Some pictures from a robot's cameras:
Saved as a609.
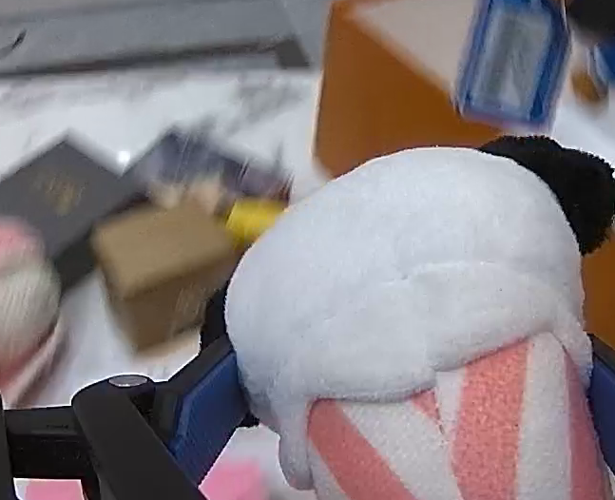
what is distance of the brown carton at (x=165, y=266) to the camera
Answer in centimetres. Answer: Around 32.1 cm.
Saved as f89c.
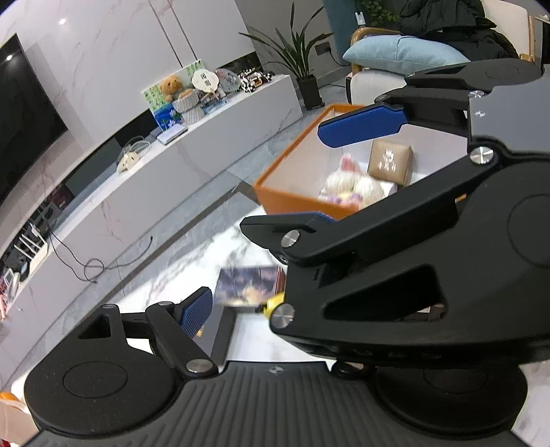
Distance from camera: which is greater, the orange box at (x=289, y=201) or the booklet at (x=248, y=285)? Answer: The booklet, by depth.
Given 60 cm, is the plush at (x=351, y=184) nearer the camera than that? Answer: yes
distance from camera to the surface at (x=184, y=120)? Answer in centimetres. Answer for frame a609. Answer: It's roughly 48.6 cm from the lens.
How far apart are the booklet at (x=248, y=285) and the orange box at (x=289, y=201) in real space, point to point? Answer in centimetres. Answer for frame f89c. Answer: roughly 12.2 cm
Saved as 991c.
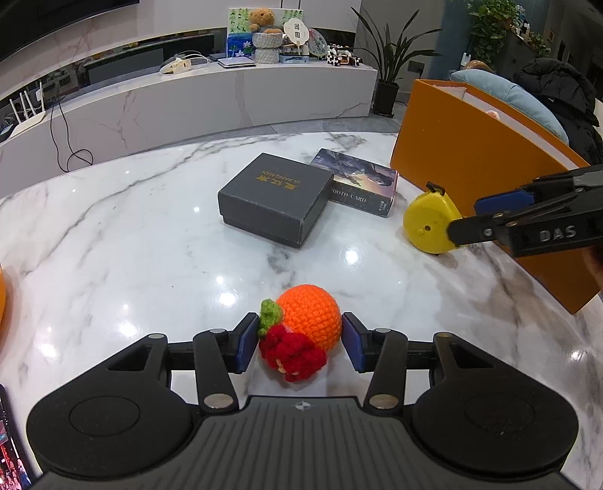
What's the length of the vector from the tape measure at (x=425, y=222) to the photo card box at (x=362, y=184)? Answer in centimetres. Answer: Estimated: 6.9 cm.
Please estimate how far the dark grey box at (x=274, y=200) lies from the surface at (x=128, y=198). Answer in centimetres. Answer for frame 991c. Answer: Around 16.6 cm, point to point.
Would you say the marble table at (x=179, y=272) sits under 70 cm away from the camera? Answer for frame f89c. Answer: yes
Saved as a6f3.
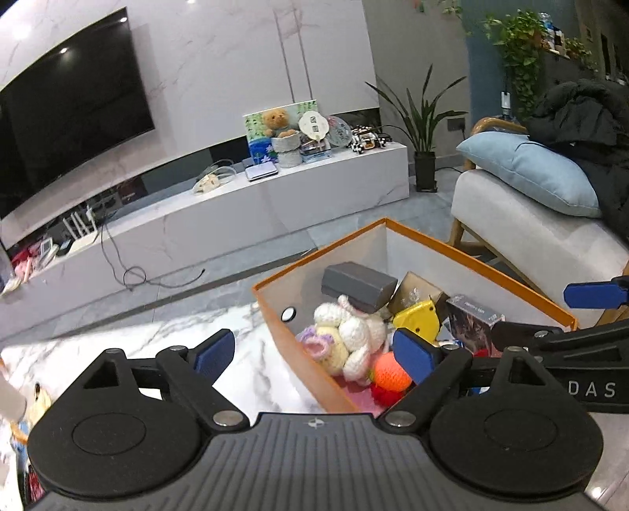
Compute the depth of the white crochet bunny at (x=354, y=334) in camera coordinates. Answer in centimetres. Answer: The depth is 27.8 cm.
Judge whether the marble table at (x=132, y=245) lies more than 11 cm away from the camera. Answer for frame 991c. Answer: yes
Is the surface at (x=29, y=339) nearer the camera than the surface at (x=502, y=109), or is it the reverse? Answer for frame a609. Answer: The surface at (x=502, y=109) is the nearer one.
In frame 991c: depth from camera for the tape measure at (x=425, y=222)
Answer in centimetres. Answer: Looks like 21.5 cm.
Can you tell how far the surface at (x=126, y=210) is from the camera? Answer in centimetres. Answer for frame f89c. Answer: The surface at (x=126, y=210) sits about 112.0 cm away.
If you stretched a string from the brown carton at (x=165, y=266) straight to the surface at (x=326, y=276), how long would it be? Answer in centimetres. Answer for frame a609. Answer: They're about 21.6 cm apart.
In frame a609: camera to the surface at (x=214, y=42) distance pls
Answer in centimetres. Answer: Roughly 128.8 cm.
